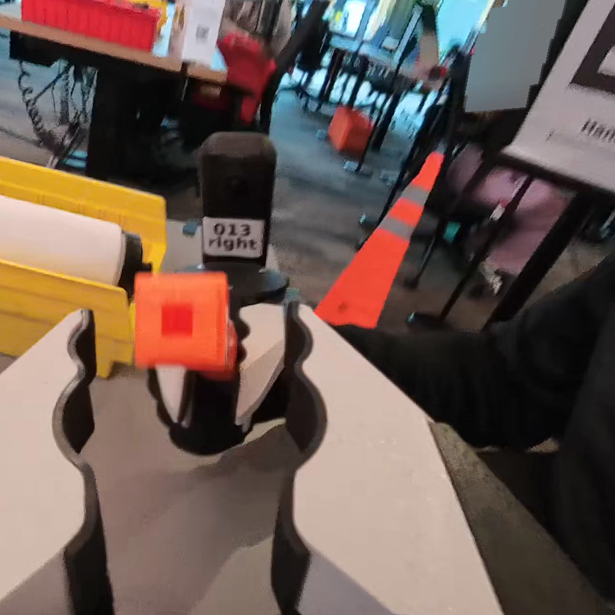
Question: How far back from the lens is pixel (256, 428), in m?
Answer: 0.449 meters

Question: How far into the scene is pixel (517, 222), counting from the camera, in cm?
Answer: 274.6 centimeters

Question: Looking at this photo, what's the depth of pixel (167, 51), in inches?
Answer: 68.9 inches

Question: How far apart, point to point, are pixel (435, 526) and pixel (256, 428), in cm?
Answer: 38.7 centimeters

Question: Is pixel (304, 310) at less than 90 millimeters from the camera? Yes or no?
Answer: no

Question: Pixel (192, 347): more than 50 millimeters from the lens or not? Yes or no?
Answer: yes

